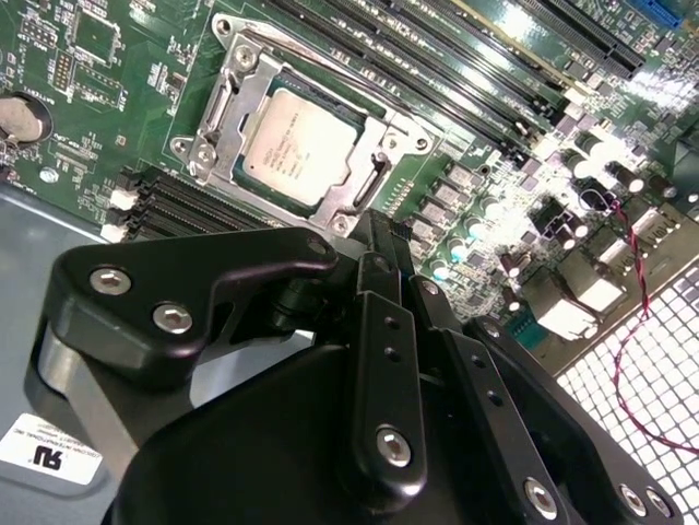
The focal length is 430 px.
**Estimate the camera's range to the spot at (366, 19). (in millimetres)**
164

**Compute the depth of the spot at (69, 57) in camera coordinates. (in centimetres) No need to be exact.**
18

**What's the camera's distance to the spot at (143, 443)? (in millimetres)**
61

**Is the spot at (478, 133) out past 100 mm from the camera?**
Yes.

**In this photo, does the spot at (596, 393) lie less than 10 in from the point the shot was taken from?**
Yes.

